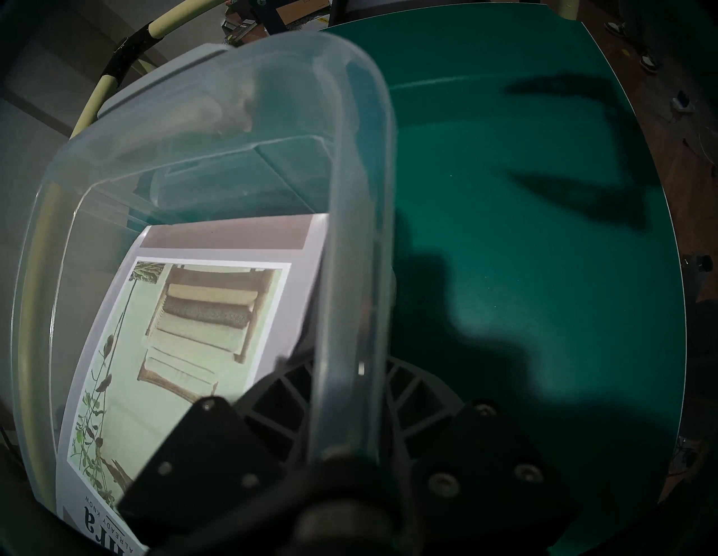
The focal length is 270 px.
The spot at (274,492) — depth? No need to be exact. Close to 5 centimeters.
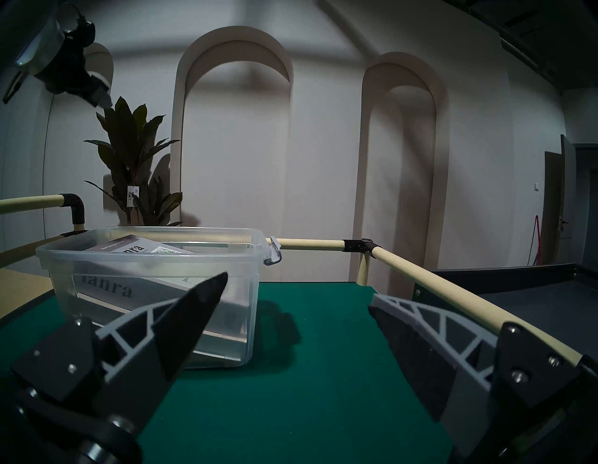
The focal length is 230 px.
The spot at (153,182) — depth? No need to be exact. Close to 155 centimeters.
